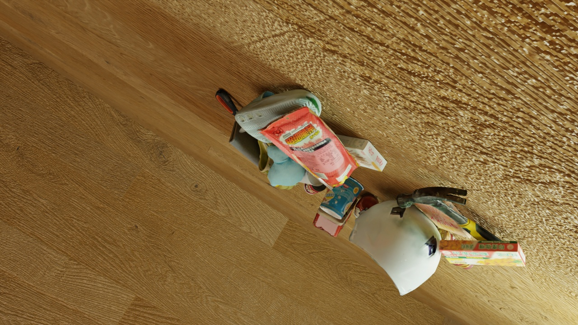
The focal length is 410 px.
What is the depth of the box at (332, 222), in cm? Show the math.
Edges: (355, 198), (334, 237)
Real size ~ 13.6 cm
Size in the image = sqrt((355 - 334)**2 + (237 - 198)**2) = 44 px
Distance = focal length * real size / size in the image = 410 * 13.6 / 44 = 126.7 cm
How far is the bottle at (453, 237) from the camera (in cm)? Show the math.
Edges: (447, 230), (465, 269)
Real size ~ 11.6 cm
Size in the image = sqrt((465 - 447)**2 + (269 - 230)**2) = 43 px
Distance = focal length * real size / size in the image = 410 * 11.6 / 43 = 110.6 cm
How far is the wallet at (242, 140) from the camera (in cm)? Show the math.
Edges: (235, 121), (257, 165)
Real size ~ 15.0 cm
Size in the image = sqrt((257 - 235)**2 + (165 - 121)**2) = 49 px
Distance = focal length * real size / size in the image = 410 * 15.0 / 49 = 125.5 cm
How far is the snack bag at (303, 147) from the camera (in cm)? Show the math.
Edges: (281, 117), (348, 177)
Real size ~ 17.9 cm
Size in the image = sqrt((348 - 281)**2 + (177 - 117)**2) = 90 px
Distance = focal length * real size / size in the image = 410 * 17.9 / 90 = 81.5 cm
